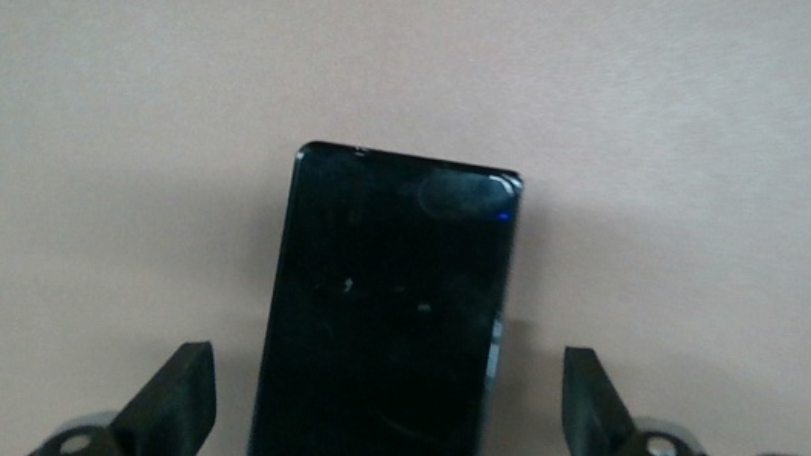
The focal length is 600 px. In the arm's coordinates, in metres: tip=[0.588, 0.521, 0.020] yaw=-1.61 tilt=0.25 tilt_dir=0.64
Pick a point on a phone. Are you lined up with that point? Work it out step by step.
Phone: pixel (384, 333)
Spot straight below the gripper: (394, 359)
Offset right in the image: about -0.003 m
Offset up in the image: about 0.007 m
Image right, in the arm's axes = (cos(yaw), sin(yaw)) = (cos(-1.61), sin(-1.61)) = (-0.039, -0.999)
Image up, in the arm's axes = (-sin(yaw), cos(yaw)) = (0.999, -0.039)
Move = offset right * image right + offset up * image up = -0.003 * (-0.039, -0.999) + 0.007 * (0.999, -0.039) = (0.007, 0.003) m
New position = tip + move = (0.588, 0.521) + (0.007, 0.003) = (0.595, 0.524) m
Distance to move = sqrt(0.007^2 + 0.003^2) = 0.008 m
Lined up (within 0.02 m)? 0.008 < 0.02, so yes
